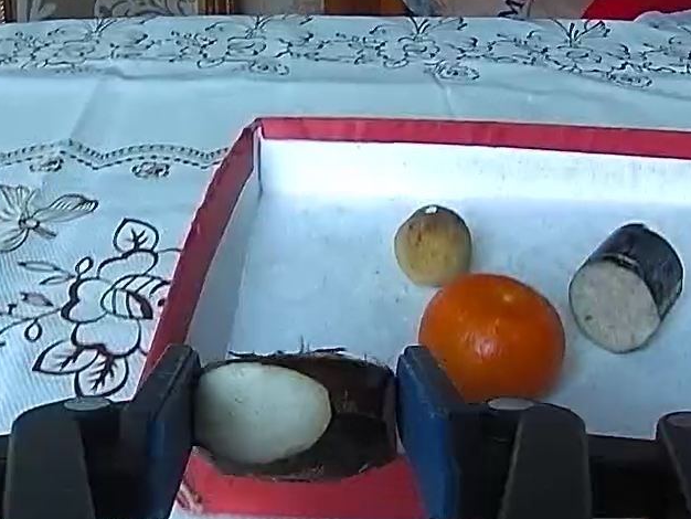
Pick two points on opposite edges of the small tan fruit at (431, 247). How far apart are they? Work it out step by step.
Real size ≈ 2.8 cm
Endpoints: (399, 266), (467, 227)
Size in pixels = sqrt((467 - 399)^2 + (266 - 227)^2) = 78 px
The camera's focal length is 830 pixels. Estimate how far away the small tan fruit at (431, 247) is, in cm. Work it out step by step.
Distance = focal length * real size / size in pixels = 830 * 2.8 / 78 = 29.8 cm
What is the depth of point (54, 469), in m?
0.084
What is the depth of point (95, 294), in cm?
29.3
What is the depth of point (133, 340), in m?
0.270
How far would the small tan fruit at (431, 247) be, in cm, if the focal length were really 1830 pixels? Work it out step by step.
Distance = focal length * real size / size in pixels = 1830 * 2.8 / 78 = 65.7 cm
